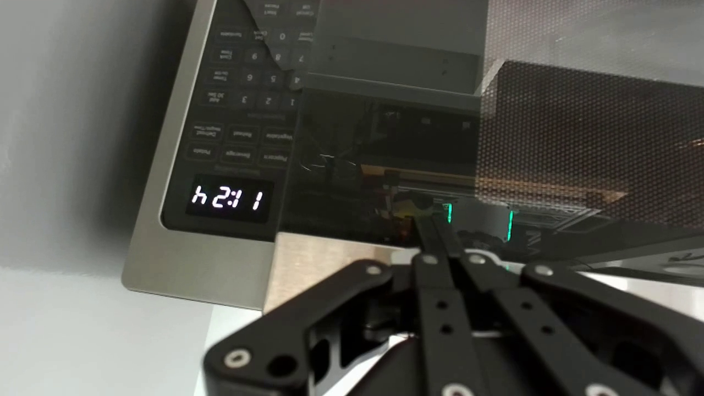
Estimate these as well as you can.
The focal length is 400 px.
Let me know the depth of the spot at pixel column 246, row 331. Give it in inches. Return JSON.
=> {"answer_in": 3.7}
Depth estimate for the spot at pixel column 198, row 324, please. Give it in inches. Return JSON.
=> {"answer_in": 17.4}
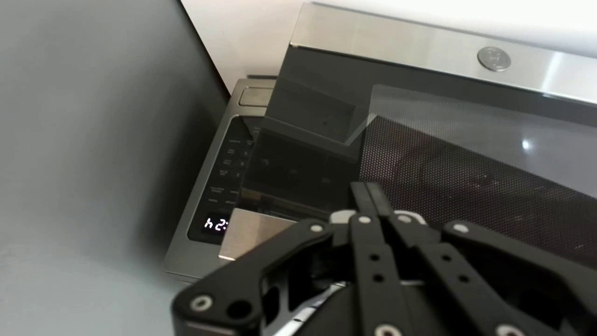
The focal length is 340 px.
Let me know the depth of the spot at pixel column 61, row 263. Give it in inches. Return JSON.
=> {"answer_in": 13.2}
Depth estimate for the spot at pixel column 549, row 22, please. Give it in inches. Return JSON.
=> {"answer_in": 12.9}
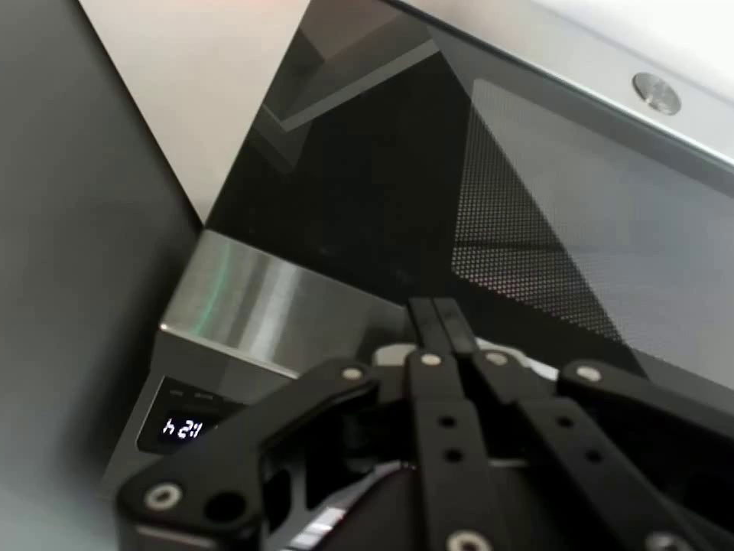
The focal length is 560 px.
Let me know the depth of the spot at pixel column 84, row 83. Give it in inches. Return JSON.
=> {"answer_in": 17.0}
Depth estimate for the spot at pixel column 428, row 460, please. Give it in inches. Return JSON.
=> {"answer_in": 3.5}
